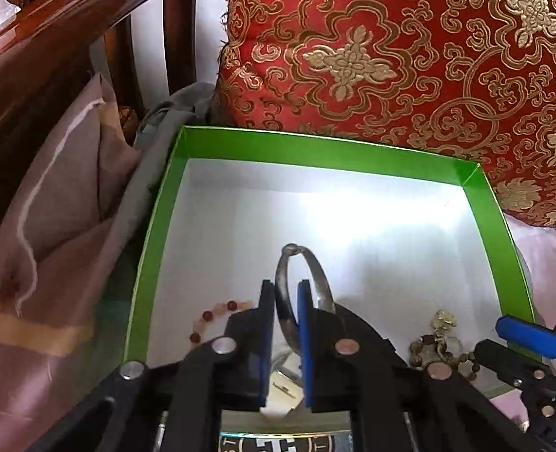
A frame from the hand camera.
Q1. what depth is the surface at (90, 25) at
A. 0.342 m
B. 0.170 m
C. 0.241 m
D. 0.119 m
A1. D

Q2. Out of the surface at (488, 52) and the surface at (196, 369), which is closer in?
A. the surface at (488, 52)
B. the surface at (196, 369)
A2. B

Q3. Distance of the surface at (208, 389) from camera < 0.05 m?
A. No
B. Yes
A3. A

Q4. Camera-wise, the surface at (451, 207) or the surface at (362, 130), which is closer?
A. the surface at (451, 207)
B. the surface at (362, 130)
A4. B

